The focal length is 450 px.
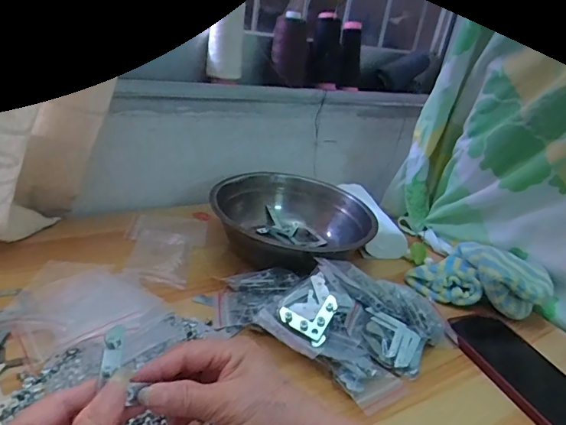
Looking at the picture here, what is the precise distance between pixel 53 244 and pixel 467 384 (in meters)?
0.491

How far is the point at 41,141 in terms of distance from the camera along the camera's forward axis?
1.718 feet

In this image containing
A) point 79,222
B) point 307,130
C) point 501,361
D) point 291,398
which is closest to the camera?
point 291,398

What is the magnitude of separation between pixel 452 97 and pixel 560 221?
0.721ft

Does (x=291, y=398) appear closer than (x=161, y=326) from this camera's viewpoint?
Yes

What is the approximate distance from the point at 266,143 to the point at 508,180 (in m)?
0.368

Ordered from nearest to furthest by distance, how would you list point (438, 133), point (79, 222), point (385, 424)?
point (385, 424) < point (79, 222) < point (438, 133)

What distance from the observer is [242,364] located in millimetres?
294

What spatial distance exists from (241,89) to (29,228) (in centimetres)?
35.0

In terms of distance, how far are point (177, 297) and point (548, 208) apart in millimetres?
464

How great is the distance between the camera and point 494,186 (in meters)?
0.601

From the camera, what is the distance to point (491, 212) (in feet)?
2.035

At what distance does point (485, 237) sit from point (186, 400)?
50.1cm

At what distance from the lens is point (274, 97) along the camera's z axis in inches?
27.99

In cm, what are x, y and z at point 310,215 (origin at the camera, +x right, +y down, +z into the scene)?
(4.1, 0.5, 66.3)

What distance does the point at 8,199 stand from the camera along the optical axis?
452mm

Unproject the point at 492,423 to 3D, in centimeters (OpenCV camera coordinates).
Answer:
(18.5, 18.7, 39.7)

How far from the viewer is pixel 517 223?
607mm

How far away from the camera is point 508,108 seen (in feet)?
1.906

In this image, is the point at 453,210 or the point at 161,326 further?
the point at 453,210

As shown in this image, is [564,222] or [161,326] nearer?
[161,326]

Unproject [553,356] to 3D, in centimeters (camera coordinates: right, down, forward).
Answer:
(30.1, 16.0, 49.8)

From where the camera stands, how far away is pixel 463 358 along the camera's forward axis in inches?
18.47
